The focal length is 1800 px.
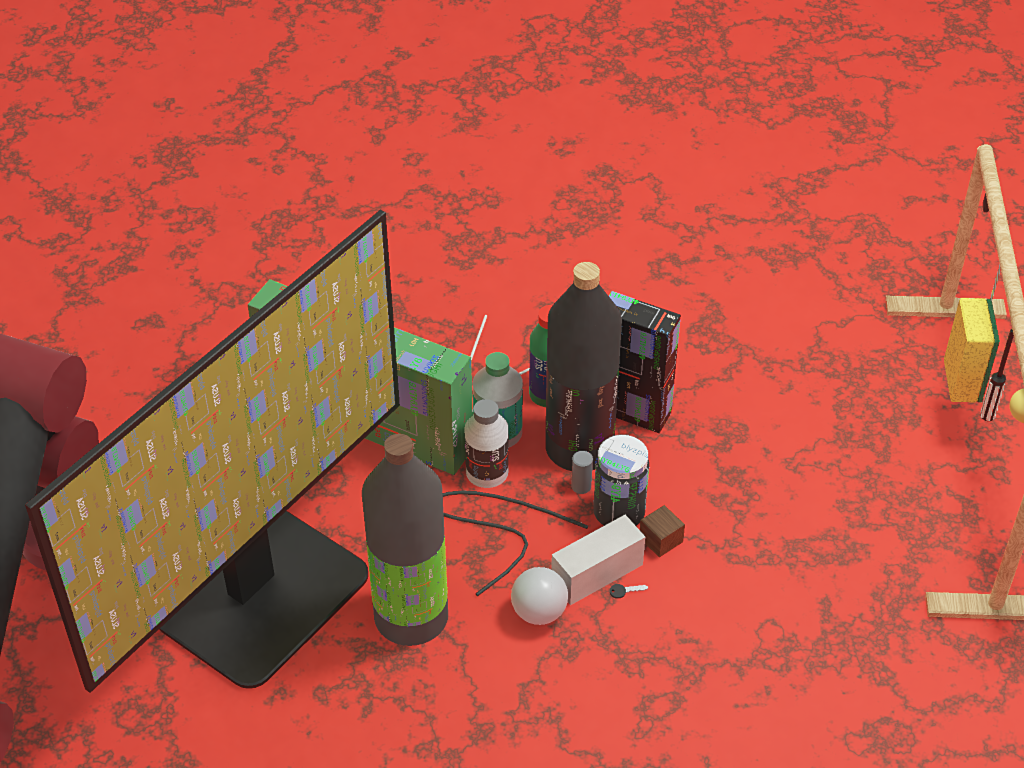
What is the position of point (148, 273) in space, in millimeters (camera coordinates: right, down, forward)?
(-508, -154, 2517)

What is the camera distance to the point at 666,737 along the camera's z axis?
2016 mm

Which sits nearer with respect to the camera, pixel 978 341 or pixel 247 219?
pixel 978 341

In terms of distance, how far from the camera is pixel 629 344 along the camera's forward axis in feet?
7.296

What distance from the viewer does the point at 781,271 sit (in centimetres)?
251.7

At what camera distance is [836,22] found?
2902 millimetres

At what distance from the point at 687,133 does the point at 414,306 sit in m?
0.541

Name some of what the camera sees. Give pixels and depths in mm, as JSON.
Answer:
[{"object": "cylinder", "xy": [582, 472], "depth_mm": 2217}, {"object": "screwdriver", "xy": [996, 386], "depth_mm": 2134}]

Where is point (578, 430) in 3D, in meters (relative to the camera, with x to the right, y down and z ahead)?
(0.082, 0.057, 2.215)

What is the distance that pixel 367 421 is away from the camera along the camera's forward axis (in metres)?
2.146

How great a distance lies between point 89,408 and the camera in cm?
234.8

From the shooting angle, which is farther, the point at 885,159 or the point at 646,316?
the point at 885,159

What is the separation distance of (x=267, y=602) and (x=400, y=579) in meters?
0.212

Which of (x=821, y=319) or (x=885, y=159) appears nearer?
(x=821, y=319)

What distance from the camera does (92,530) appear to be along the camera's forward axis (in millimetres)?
1784

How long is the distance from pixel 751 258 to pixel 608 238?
0.204 meters

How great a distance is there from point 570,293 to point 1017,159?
92.6 centimetres

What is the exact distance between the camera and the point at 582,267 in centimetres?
207.7
